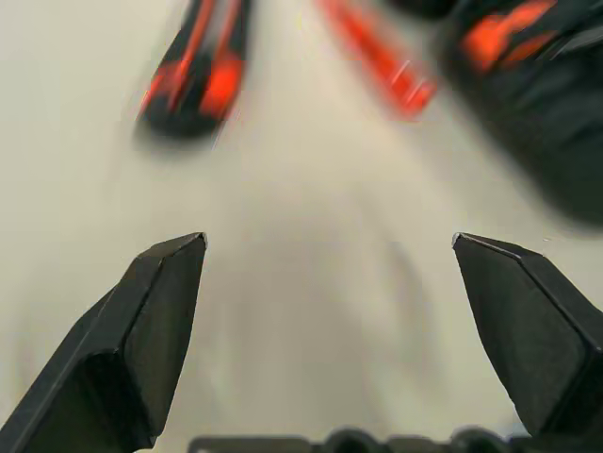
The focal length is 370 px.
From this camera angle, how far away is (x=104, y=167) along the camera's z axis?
15.3 centimetres

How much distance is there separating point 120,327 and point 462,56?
19.2 cm

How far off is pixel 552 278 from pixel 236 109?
0.147 m

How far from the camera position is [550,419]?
0.066m

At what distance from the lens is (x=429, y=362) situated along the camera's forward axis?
5.36 inches

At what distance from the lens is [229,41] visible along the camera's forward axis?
17.9 centimetres

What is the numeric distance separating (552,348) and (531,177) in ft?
0.416

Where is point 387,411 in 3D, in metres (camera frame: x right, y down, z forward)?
(0.030, 0.065, 0.130)

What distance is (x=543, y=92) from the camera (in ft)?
0.590

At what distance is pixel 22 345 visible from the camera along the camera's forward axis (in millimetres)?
122

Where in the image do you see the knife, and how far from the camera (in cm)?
[193,76], 16.6 cm

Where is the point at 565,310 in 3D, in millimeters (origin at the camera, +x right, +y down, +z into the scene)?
(46, 14, 64)

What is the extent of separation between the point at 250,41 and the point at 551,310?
185 millimetres

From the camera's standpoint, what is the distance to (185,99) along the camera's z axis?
162 millimetres

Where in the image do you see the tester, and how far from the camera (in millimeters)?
(377, 57), 186 millimeters

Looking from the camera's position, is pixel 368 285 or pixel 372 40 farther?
pixel 372 40

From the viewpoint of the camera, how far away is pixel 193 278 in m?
0.094

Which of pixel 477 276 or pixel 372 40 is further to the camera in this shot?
pixel 372 40

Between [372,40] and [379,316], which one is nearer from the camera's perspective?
[379,316]
